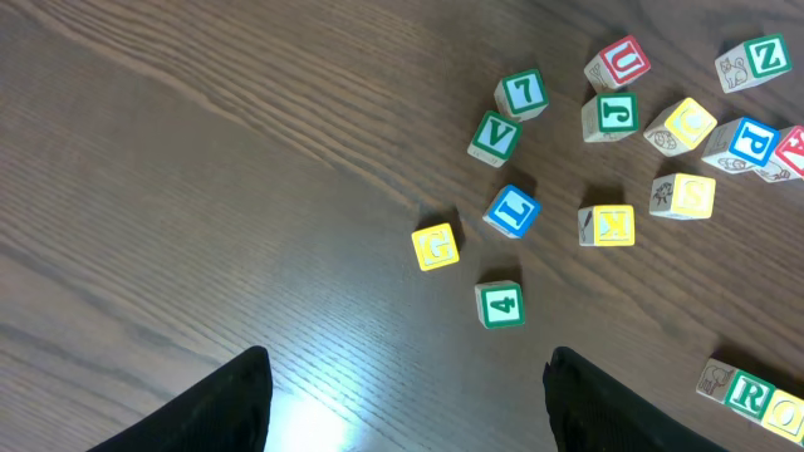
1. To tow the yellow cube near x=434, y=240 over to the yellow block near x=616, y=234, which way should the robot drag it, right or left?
right
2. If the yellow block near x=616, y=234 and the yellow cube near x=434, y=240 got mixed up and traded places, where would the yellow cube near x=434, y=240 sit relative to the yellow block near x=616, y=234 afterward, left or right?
right
